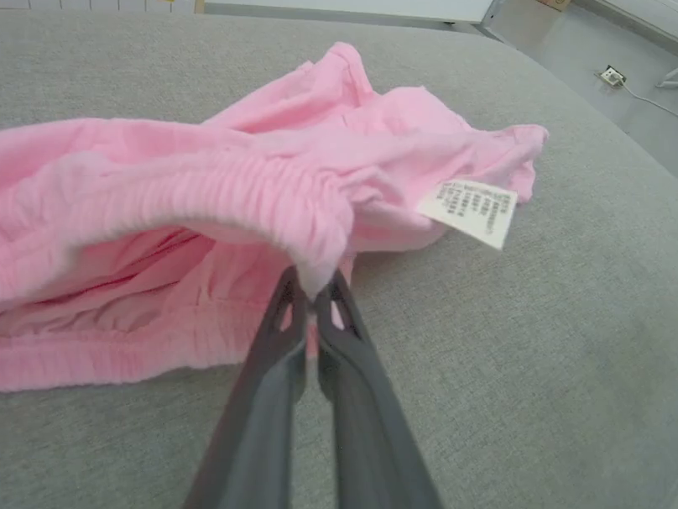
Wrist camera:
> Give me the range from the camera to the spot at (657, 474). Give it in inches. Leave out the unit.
9.5
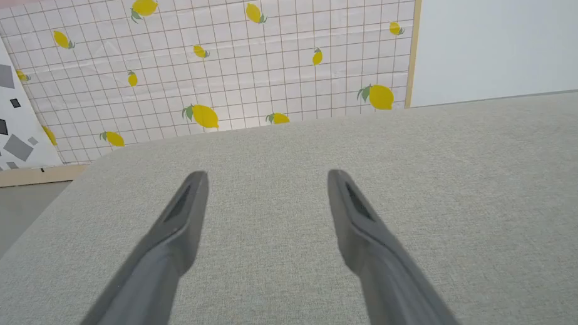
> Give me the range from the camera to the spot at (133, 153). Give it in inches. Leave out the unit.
19.3
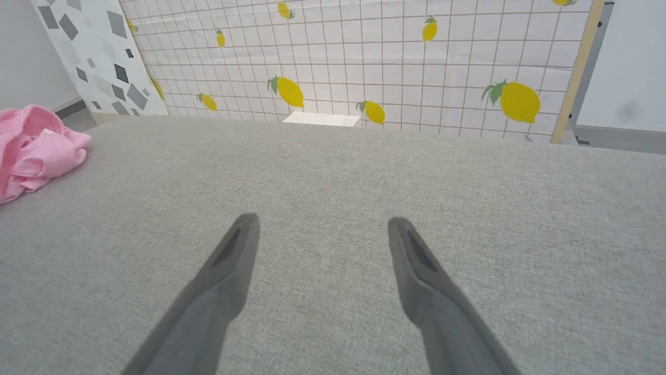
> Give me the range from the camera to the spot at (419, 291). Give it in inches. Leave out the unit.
3.3
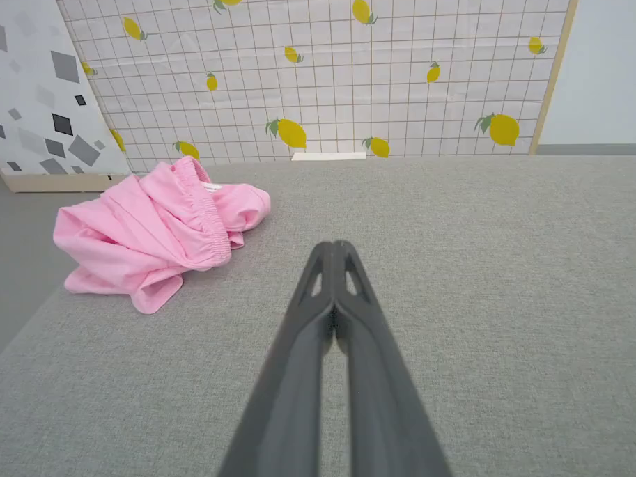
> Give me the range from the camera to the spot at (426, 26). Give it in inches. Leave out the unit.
30.7
